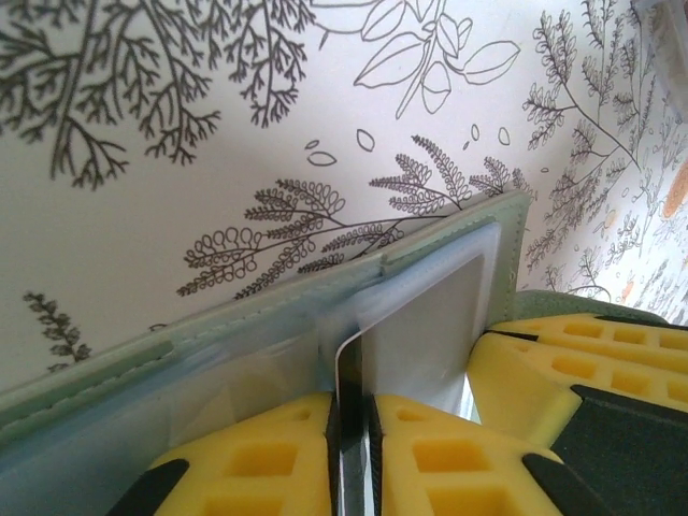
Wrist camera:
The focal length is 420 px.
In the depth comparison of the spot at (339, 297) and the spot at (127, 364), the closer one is the spot at (127, 364).
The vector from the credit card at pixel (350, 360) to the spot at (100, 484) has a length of 50 mm.
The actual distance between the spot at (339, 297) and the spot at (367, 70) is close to 44 mm.
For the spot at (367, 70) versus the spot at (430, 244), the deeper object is the spot at (430, 244).
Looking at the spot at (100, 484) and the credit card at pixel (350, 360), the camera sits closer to the spot at (100, 484).
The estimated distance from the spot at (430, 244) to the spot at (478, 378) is 49 mm.
